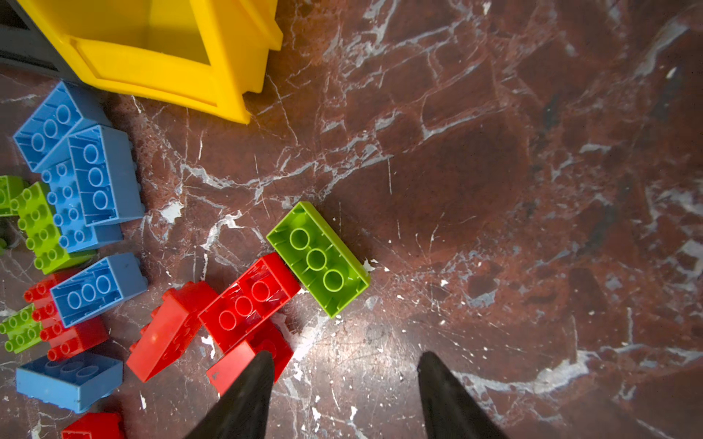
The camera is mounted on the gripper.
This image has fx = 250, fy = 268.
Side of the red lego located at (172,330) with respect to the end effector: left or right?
left
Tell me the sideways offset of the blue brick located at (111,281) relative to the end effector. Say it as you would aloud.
left one hundred seventy-seven millimetres
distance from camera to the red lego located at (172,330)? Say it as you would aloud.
one hundred sixty-seven millimetres
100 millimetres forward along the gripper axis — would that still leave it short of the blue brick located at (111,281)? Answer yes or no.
no
